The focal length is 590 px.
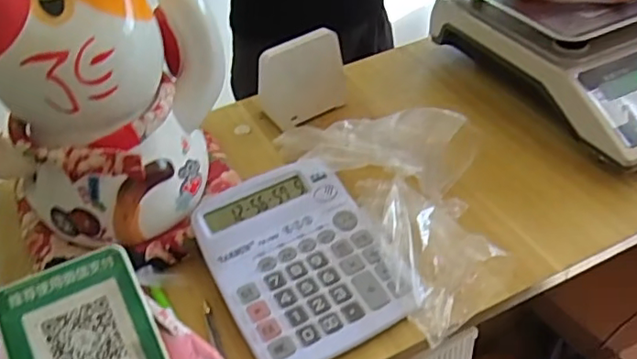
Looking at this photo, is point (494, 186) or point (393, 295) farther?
point (494, 186)

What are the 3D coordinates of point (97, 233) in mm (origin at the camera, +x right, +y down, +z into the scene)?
(-186, 46, 494)

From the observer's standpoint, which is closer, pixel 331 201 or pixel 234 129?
pixel 331 201

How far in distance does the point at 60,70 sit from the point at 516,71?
0.445m

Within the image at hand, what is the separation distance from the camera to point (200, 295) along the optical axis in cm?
49.3

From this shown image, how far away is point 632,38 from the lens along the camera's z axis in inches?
23.00

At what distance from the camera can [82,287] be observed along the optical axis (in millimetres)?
417

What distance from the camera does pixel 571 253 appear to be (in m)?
0.498

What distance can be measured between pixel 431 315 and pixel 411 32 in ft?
8.482

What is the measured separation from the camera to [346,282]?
1.564ft

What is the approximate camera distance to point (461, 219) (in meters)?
0.524

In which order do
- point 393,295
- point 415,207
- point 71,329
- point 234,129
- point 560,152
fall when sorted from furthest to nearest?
1. point 234,129
2. point 560,152
3. point 415,207
4. point 393,295
5. point 71,329

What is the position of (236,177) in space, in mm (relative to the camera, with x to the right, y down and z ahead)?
(-82, -2, 580)

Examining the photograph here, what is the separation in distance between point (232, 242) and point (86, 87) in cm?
17.2

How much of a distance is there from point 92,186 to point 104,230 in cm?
4.3

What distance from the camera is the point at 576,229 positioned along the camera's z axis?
518 millimetres

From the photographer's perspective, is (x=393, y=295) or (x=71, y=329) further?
(x=393, y=295)

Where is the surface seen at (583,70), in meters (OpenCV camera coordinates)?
(0.254, -0.105, 0.560)

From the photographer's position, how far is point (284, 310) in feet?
1.506

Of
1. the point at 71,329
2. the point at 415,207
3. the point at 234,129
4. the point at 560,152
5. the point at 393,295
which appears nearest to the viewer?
the point at 71,329

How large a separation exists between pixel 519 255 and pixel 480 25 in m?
0.285

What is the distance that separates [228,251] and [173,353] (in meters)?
0.096

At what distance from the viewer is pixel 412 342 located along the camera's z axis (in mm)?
442
